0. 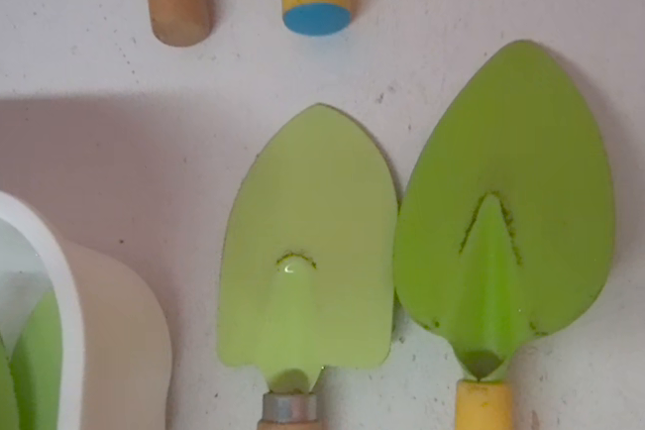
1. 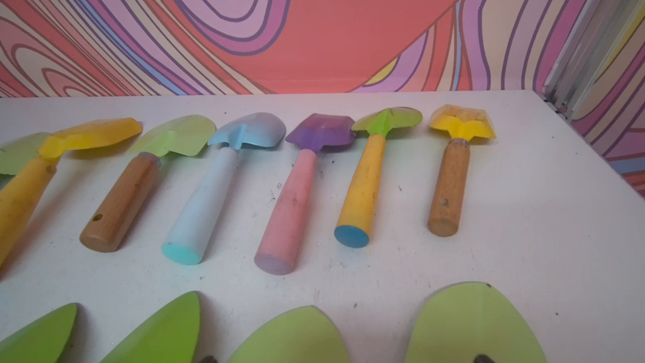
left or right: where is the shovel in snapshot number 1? left
